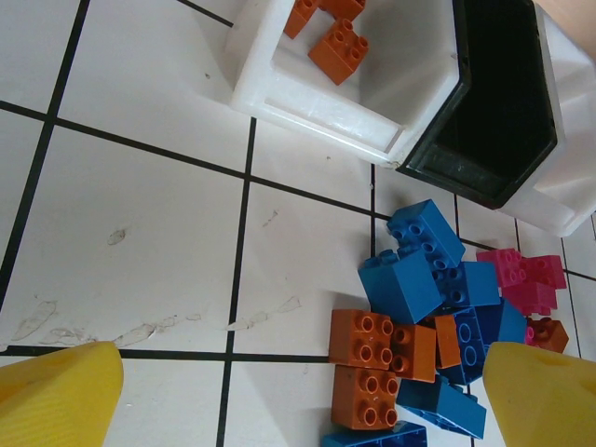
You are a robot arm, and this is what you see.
- Give me the in-plane correction for aiming the gripper at the orange-brown lego at 365,393.
A. 3.7 centimetres right and 10.3 centimetres down
B. 3.7 centimetres left and 10.3 centimetres up
C. 3.7 centimetres right and 10.3 centimetres up
D. 3.7 centimetres left and 10.3 centimetres down
- A. 3.7 centimetres right and 10.3 centimetres down
- Give me the in-plane correction for aiming the gripper at the orange-brown brick at 340,51.
A. 2.8 centimetres right and 6.7 centimetres down
B. 2.8 centimetres left and 6.7 centimetres up
C. 2.8 centimetres left and 6.7 centimetres down
D. 2.8 centimetres right and 6.7 centimetres up
- D. 2.8 centimetres right and 6.7 centimetres up
- how far ahead along the gripper direction is the orange-brown brick at 340,51
A. 10.4 centimetres
B. 21.3 centimetres
C. 5.0 centimetres
D. 43.8 centimetres
- B. 21.3 centimetres
- Is the orange brick at 448,346 sitting left or right of the fingertips?
A. right
B. left
- A. right
- How much further along its pointing direction must the tool tip go to reach the level of the orange-brown lego at 365,393?
A. 7.3 centimetres
B. 4.0 centimetres
- A. 7.3 centimetres
